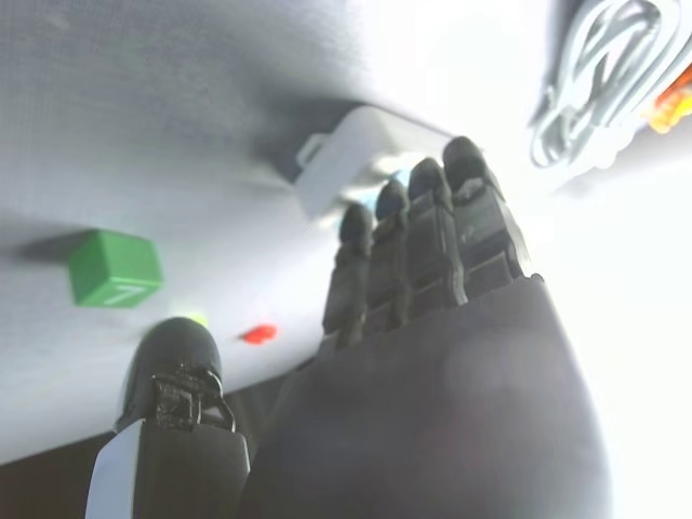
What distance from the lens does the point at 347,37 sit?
13.9 centimetres

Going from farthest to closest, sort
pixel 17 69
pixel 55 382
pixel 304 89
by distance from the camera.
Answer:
pixel 55 382 → pixel 304 89 → pixel 17 69

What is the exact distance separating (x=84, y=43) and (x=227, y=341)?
1.202 ft

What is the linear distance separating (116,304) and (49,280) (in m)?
0.044

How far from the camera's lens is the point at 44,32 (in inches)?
3.74

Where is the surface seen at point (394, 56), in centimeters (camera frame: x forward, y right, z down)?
(15.7, 1.2, -9.5)

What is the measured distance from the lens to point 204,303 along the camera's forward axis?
0.985 feet

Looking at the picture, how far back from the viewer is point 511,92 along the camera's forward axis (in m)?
0.221

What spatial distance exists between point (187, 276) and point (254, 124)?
0.451 ft

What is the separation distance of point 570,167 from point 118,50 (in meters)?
0.283

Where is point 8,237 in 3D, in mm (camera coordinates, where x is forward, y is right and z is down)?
(149, -157, -14)

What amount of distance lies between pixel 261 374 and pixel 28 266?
613 millimetres

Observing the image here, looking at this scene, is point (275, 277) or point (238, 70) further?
point (275, 277)

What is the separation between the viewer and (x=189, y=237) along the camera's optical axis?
0.685 feet

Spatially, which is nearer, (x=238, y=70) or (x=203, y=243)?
(x=238, y=70)

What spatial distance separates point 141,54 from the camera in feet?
0.365

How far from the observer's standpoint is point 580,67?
7.39 inches

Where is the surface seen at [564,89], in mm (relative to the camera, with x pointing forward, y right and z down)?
(209, 119, -108)

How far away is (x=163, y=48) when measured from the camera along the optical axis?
0.113 metres

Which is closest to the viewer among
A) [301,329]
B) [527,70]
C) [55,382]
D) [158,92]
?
[158,92]

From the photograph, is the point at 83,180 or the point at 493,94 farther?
the point at 493,94

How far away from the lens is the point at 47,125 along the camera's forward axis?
0.117m

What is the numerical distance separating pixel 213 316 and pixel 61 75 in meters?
0.257
